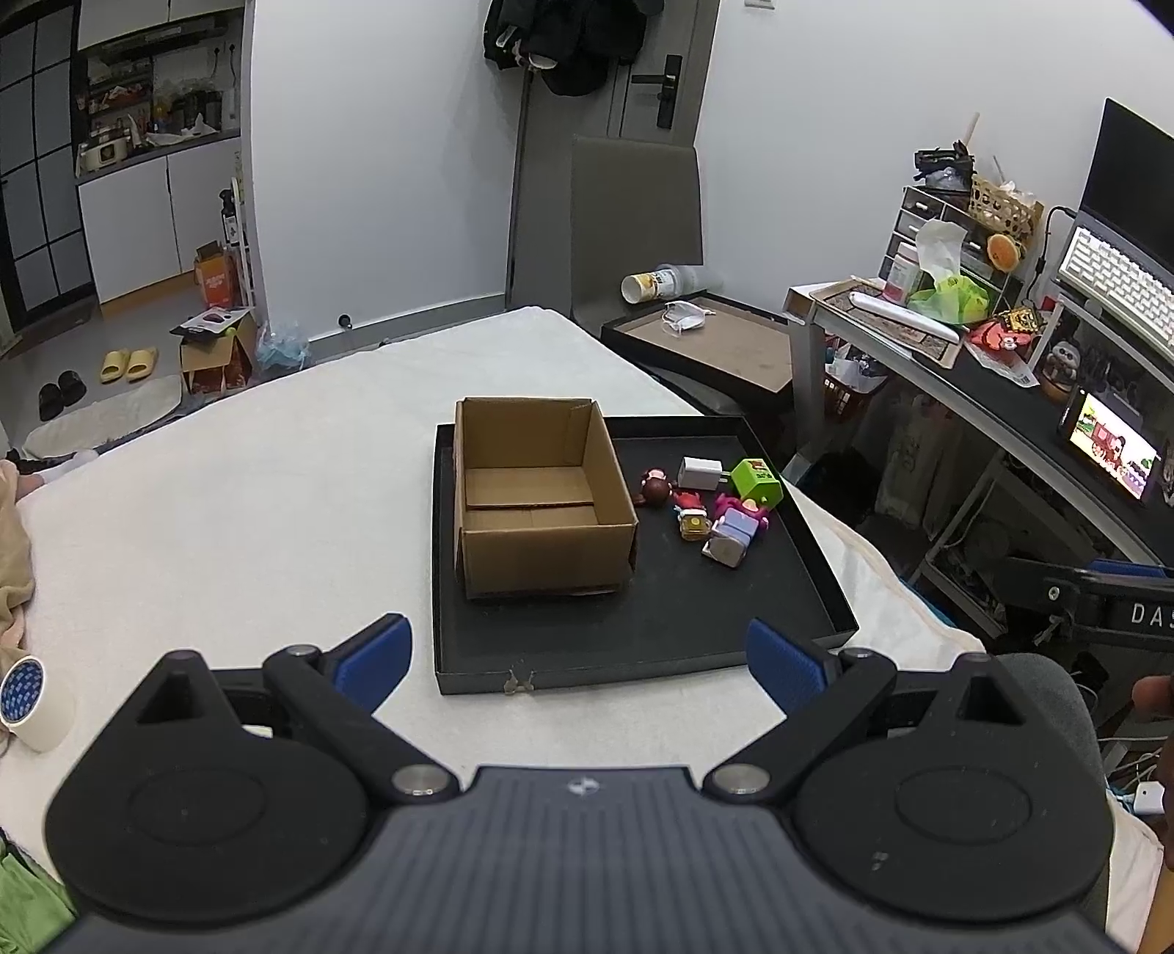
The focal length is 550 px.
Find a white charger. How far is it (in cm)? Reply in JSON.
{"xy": [701, 474], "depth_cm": 63.4}
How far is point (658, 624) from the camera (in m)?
0.510
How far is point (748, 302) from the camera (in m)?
1.207
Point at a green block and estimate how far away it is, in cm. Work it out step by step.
Location: (758, 481)
Edge pixels: (738, 462), (774, 506)
Size in pixels = sqrt((774 - 738)**2 + (506 - 462)**2) = 57 px
True size ~ 6.8 cm
Distance from the camera = focal length * true size / size in pixels = 550 * 6.8 / 57 = 65.6 cm
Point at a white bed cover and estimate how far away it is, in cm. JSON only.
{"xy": [221, 514], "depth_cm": 54.0}
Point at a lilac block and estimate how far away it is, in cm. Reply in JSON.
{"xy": [728, 540], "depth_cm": 55.0}
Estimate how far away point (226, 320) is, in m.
1.414
